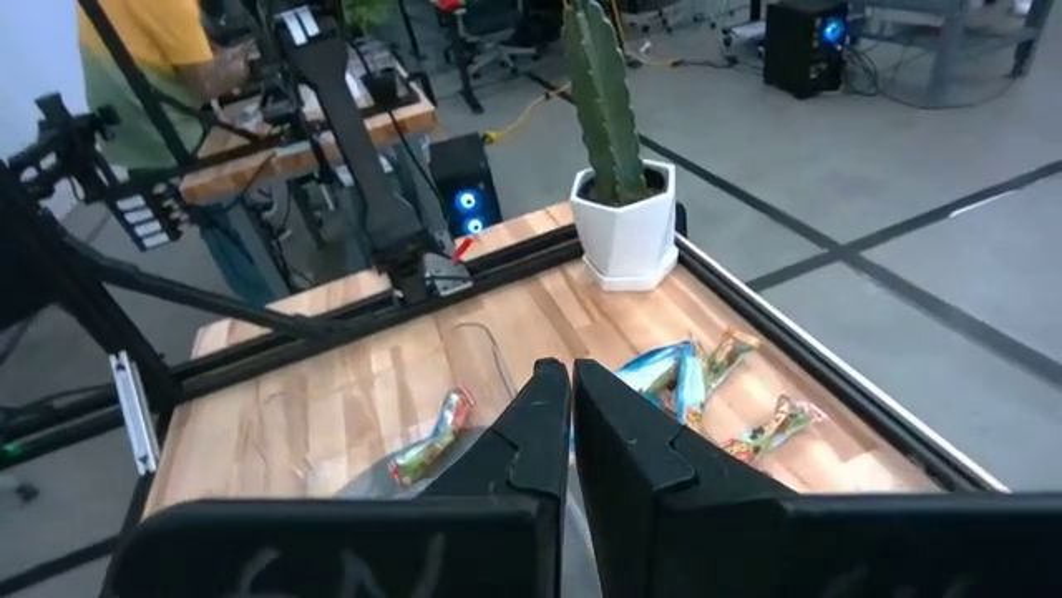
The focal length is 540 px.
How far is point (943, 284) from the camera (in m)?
1.798
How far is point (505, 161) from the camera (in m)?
3.337
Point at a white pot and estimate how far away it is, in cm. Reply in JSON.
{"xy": [624, 233], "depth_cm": 67.6}
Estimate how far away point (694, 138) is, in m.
3.123
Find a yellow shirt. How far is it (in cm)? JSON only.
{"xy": [178, 34], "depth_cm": 159.7}
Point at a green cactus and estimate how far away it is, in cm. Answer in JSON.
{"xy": [594, 63], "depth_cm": 59.2}
